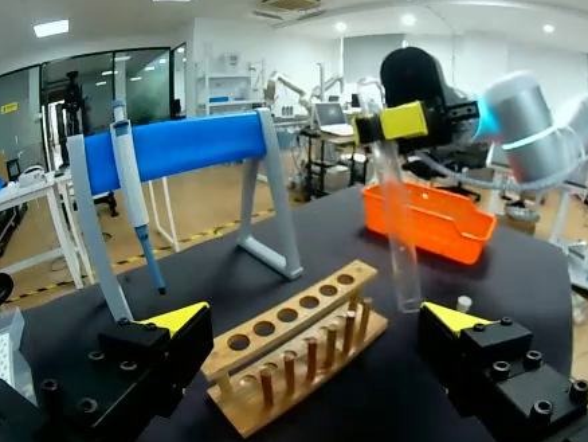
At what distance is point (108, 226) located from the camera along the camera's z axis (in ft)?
7.774

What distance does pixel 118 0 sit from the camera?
237.1 centimetres

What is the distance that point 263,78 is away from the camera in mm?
4824

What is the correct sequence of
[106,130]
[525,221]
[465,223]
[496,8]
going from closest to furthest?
[465,223] < [525,221] < [496,8] < [106,130]

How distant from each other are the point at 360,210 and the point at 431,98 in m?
0.502

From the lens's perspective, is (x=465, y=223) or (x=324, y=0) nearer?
(x=465, y=223)

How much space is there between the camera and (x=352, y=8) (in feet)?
11.240

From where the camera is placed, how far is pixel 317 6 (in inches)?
137.49

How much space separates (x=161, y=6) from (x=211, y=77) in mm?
1516

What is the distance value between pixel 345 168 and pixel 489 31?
3749 mm

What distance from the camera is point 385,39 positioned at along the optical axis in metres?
4.773

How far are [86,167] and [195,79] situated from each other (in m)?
4.765

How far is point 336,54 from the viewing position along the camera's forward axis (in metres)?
5.735

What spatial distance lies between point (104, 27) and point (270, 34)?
3160 millimetres

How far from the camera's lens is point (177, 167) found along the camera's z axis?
33.7 cm

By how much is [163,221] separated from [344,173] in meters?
1.850

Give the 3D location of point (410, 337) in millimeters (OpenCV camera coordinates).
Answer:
(155, 162, 343)

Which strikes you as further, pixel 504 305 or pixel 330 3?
pixel 330 3

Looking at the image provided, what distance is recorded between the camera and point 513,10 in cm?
201.9

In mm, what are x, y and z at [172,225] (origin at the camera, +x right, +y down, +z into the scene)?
(-867, 38, 1909)

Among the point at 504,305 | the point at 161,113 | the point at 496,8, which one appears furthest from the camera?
the point at 161,113

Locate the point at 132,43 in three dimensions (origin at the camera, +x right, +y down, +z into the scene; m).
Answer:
(-3.231, -3.341, 4.084)

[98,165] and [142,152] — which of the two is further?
[142,152]
